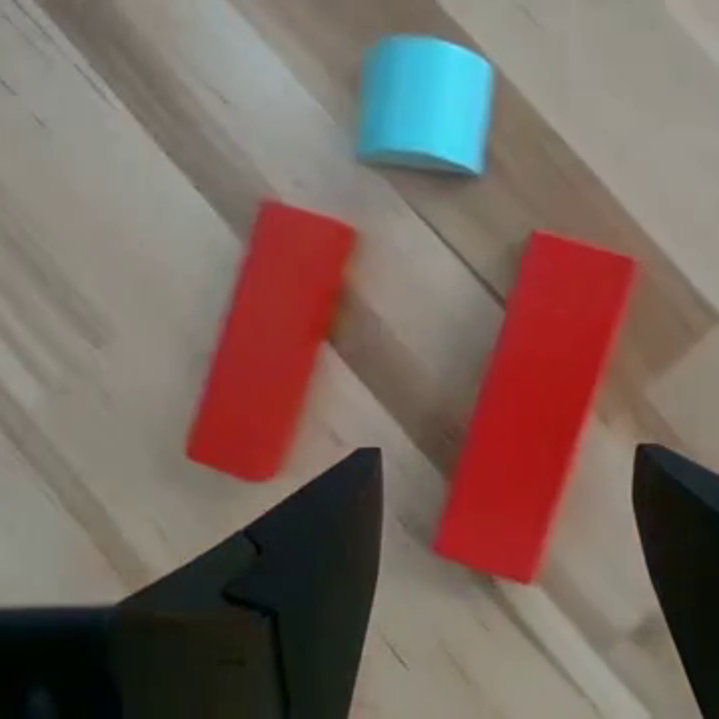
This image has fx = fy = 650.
Should the gripper go up or down in the onboard camera view so it's aimed squarely at the teal block?
up

How far should I advance the hand so its fingertips are level with the teal block in cm?
8

Operator check: the teal block left or right of TCP?
left

